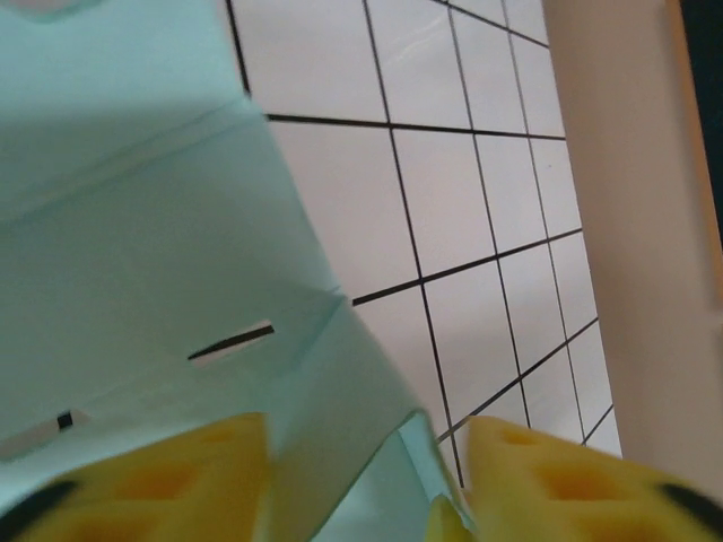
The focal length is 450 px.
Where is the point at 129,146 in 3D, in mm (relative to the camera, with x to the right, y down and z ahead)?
(-88, -49, 170)

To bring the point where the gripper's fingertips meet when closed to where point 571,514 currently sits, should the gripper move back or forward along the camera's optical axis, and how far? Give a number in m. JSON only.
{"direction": "back", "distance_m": 0.036}

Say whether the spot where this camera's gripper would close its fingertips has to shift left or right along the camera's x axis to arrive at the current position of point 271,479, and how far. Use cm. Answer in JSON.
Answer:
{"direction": "left", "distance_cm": 2.0}

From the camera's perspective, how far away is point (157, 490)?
71 mm

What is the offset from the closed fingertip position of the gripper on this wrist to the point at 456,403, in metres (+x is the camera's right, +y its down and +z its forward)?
(0.064, 0.053, 0.205)

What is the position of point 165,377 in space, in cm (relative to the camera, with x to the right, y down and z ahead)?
(-7.4, 4.0, 17.1)

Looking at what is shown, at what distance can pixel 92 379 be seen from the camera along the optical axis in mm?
154

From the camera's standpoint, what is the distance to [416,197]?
292 millimetres

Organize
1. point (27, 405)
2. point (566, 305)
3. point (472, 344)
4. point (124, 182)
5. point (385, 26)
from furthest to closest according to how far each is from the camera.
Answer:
point (566, 305)
point (472, 344)
point (385, 26)
point (124, 182)
point (27, 405)

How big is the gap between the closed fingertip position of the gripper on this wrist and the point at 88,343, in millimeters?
113

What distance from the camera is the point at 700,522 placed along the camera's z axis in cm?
5.6

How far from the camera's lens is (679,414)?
498mm

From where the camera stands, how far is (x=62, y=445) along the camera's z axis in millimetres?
147

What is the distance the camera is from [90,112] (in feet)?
0.533

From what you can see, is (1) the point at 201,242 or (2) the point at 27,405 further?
(1) the point at 201,242

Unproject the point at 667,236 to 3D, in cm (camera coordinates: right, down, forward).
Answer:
(33.6, -4.0, 48.3)

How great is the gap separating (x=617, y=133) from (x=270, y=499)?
55.2 cm

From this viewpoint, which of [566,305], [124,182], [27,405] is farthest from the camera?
[566,305]

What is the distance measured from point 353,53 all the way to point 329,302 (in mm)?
150

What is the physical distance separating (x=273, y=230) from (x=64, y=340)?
95 millimetres

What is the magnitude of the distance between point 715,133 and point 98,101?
543 mm

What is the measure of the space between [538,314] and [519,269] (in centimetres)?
4.8

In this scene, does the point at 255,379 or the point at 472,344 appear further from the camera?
the point at 472,344

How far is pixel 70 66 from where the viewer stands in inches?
6.30

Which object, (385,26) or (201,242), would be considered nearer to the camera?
(201,242)

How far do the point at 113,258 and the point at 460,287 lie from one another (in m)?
0.222

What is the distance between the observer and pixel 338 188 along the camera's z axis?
0.245 meters
